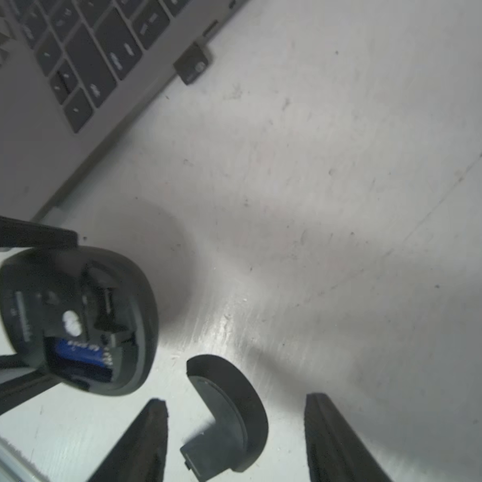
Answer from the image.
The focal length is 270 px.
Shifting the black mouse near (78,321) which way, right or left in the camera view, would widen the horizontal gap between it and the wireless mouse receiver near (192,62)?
Left.
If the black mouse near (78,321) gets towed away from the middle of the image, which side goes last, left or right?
Right.
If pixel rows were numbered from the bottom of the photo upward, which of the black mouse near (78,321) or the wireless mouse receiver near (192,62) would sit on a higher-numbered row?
The wireless mouse receiver.
